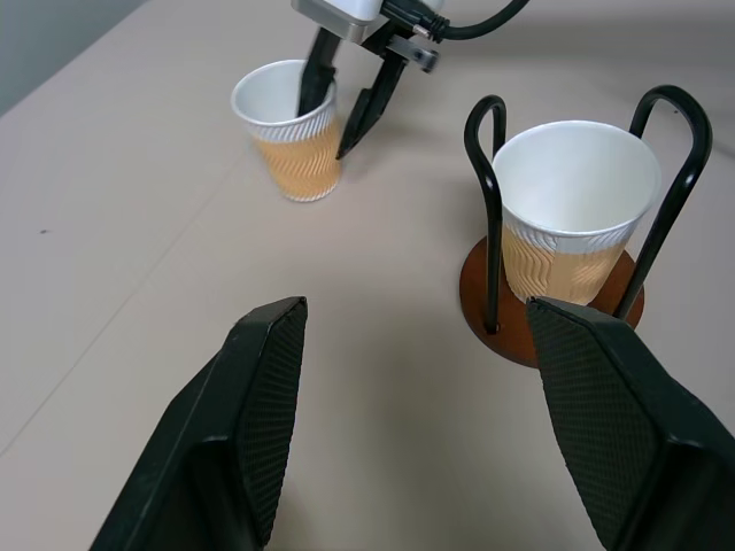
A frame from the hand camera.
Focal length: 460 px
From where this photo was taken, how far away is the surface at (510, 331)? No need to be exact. Approx. 26 cm.
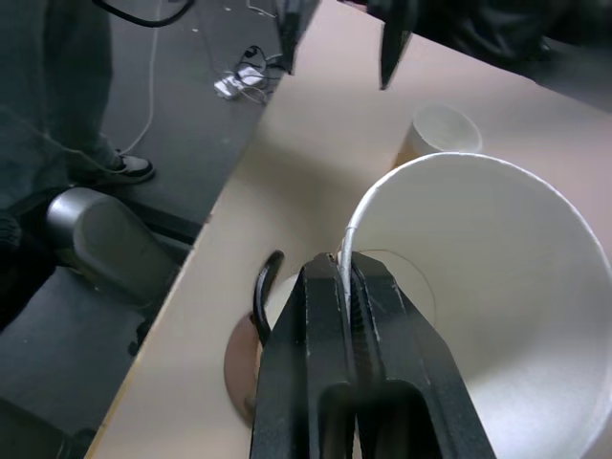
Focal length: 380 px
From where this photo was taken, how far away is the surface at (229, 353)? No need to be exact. Approx. 28 cm.
